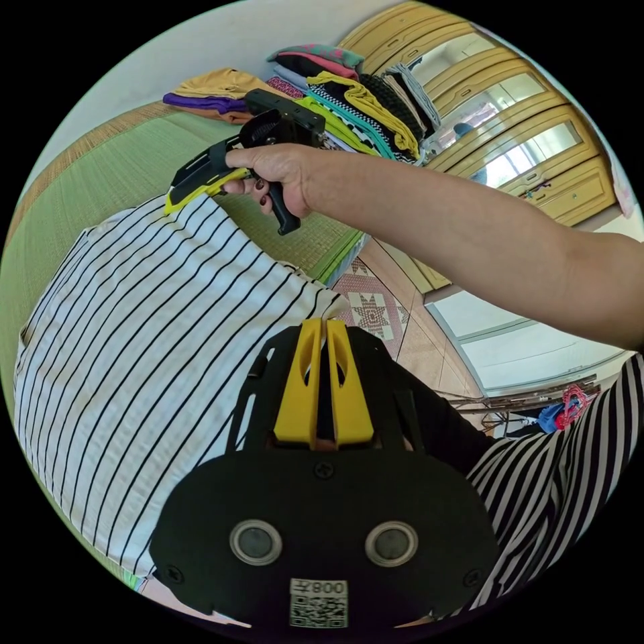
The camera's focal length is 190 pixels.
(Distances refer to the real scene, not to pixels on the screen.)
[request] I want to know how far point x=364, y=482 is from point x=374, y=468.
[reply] About 0.5 cm
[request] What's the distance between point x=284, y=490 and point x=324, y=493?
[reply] About 1.2 cm
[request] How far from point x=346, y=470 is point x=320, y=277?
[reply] About 38.1 cm
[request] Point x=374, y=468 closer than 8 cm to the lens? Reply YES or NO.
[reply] YES
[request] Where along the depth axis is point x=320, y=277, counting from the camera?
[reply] About 39.7 cm
